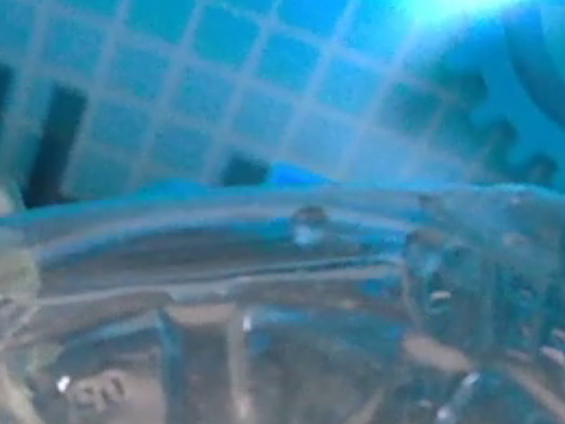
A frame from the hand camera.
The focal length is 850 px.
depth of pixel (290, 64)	48 cm.
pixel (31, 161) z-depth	50 cm.
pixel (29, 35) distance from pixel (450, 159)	25 cm.
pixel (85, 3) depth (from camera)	46 cm.
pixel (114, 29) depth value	47 cm.
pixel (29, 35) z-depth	46 cm.
